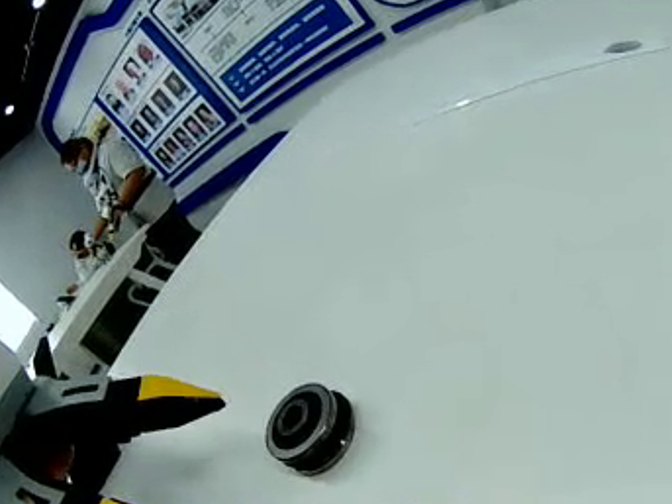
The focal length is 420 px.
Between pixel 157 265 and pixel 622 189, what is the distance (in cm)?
220.4

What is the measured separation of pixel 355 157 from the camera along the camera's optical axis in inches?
19.14

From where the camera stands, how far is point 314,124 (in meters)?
0.842

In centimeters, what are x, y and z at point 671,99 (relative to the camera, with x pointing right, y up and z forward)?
(22.8, 12.0, 20.7)

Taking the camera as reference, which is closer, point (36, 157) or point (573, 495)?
point (573, 495)

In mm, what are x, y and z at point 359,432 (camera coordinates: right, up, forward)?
(10, -82, 176)

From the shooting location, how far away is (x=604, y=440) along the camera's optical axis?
0.342ft

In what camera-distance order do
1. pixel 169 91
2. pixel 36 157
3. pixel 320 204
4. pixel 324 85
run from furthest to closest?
pixel 36 157, pixel 169 91, pixel 324 85, pixel 320 204

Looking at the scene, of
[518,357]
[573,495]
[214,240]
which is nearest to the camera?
[573,495]

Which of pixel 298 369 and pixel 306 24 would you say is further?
pixel 306 24

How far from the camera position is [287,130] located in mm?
2736

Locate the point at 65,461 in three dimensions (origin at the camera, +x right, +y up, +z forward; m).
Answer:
(-0.173, -0.121, 0.194)

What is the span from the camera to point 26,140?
3456 millimetres

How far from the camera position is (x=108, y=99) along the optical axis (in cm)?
301.8

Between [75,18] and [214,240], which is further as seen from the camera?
[75,18]

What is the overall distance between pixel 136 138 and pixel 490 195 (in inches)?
144.37

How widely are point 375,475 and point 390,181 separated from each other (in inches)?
10.52

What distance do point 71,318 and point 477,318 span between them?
2116 mm

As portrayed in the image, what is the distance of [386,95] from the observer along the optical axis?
0.657 m

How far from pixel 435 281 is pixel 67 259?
14.342 feet

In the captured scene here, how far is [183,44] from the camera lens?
8.054 ft

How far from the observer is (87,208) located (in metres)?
3.794

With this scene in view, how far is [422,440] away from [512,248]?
111mm
